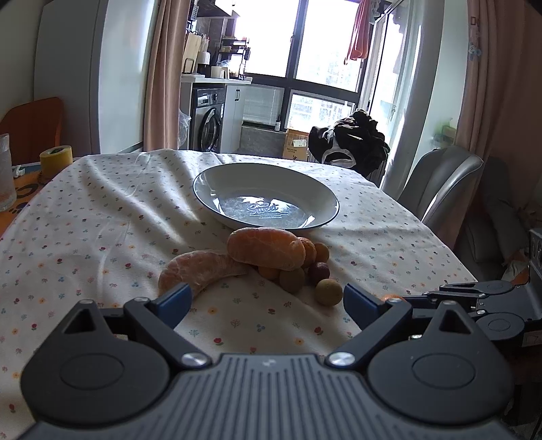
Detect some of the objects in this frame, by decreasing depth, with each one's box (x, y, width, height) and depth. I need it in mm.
1. cardboard box: [283, 129, 26, 32], 2487 mm
2. washing machine: [189, 88, 37, 65], 1724 mm
3. black clothes pile: [308, 109, 82, 68], 1207 mm
4. gray chair: [398, 146, 85, 86], 1024 mm
5. white plate: [193, 162, 146, 69], 389 mm
6. green round fruit: [314, 243, 16, 20], 283 mm
7. dark red round fruit: [308, 262, 22, 24], 250 mm
8. green round fruit: [279, 268, 26, 25], 238 mm
9. orange sausage-shaped food: [227, 227, 79, 44], 233 mm
10. green round fruit: [315, 279, 28, 28], 229 mm
11. pale pink sausage: [158, 251, 90, 47], 228 mm

